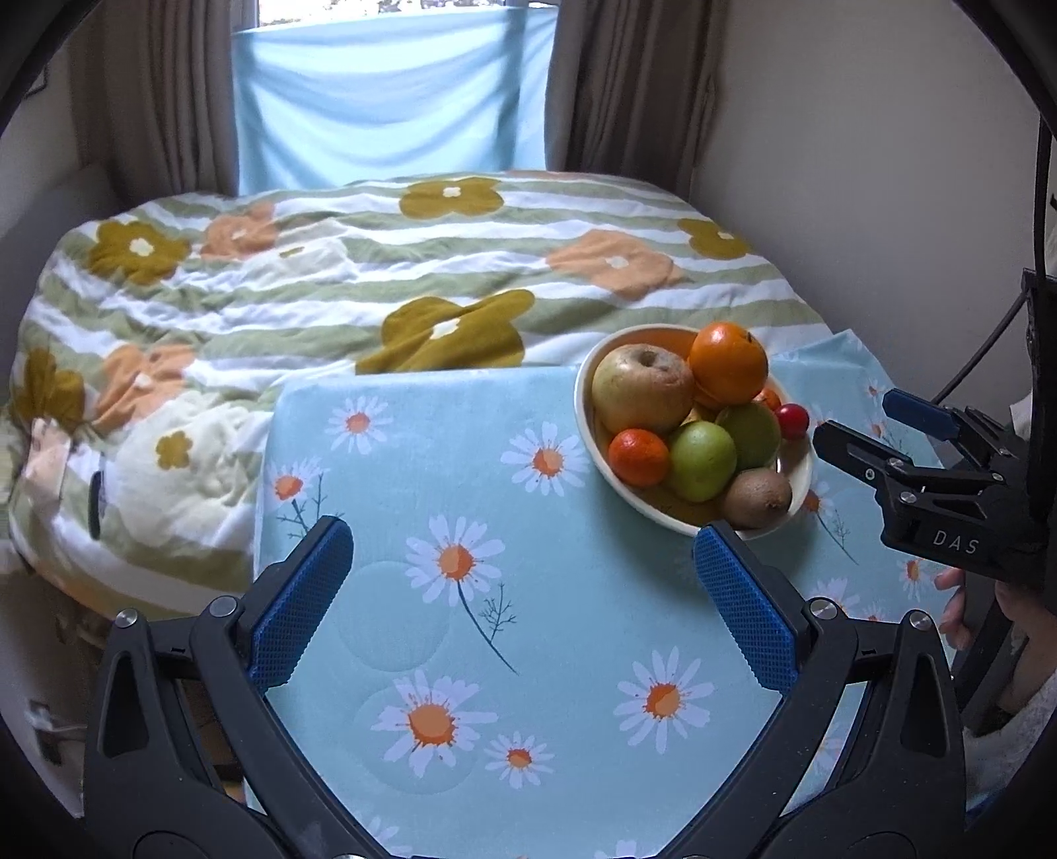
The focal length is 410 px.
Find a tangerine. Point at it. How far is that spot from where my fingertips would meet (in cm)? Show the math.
Where the fingertips would meet: at (525, 509), depth ≈ 13.1 cm
Tangerine: at (636, 457), depth ≈ 23.4 cm
Forward = object depth - fingertip depth = 23.4 - 13.1 = 10.3 cm
Right of the fingertips ≈ 6.6 cm
Down from the fingertips ≈ -0.3 cm
Distance = sqrt(forward^2 + right^2 + down^2) = sqrt(10.3^2 + 6.6^2 + (-0.3)^2) = 12.2 cm
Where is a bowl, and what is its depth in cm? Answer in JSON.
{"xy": [684, 517], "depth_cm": 24.3}
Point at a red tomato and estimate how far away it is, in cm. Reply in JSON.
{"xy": [794, 419], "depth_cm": 26.6}
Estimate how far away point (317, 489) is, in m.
0.252
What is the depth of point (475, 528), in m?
0.248
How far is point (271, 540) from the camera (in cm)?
21.8
